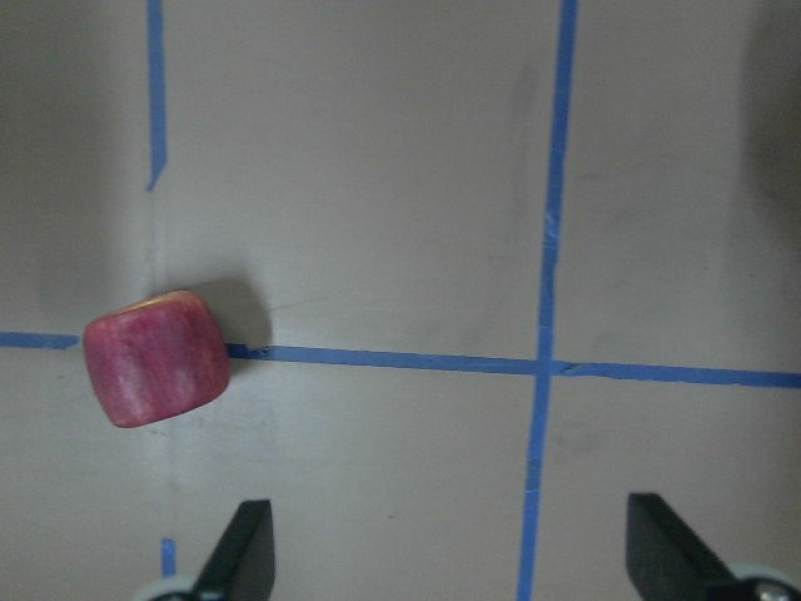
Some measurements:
the red apple at (x=157, y=357) sideways correction - Left by 15 centimeters
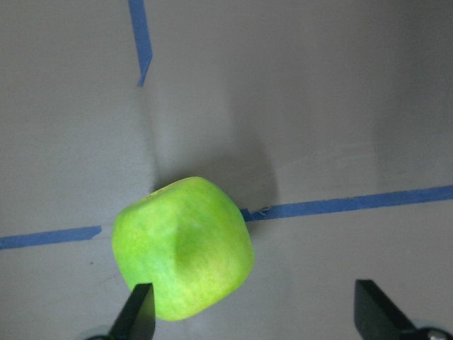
the green apple at (x=181, y=239) sideways correction - Left by 4 centimeters
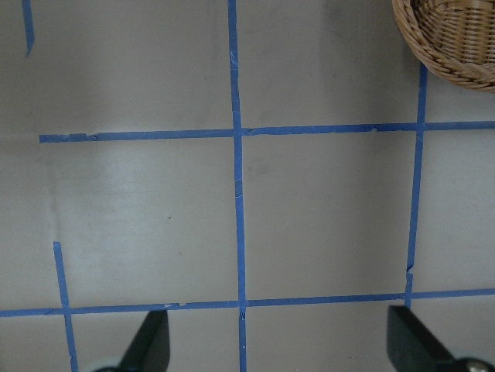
the wicker basket at (x=449, y=34) sideways correction - Right by 23 centimeters
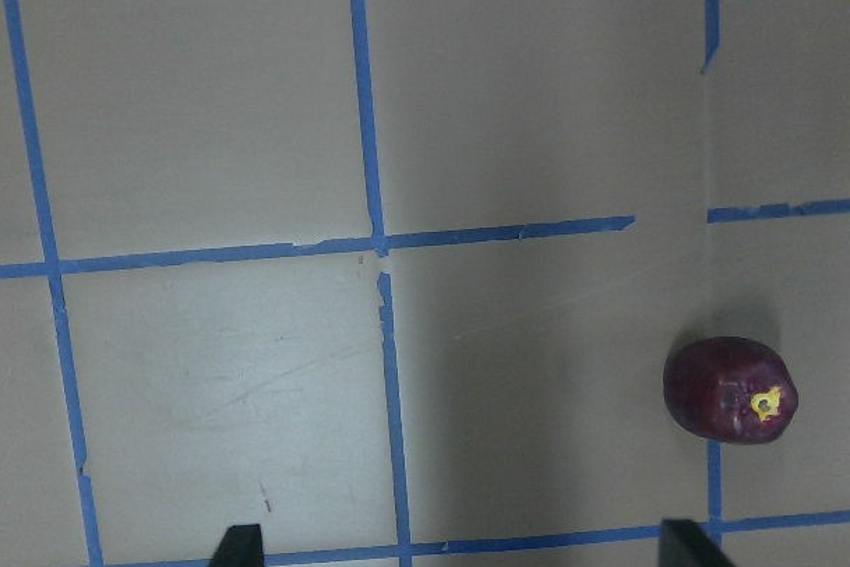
the maroon apple at (x=730, y=391) sideways correction - Right by 20 centimeters
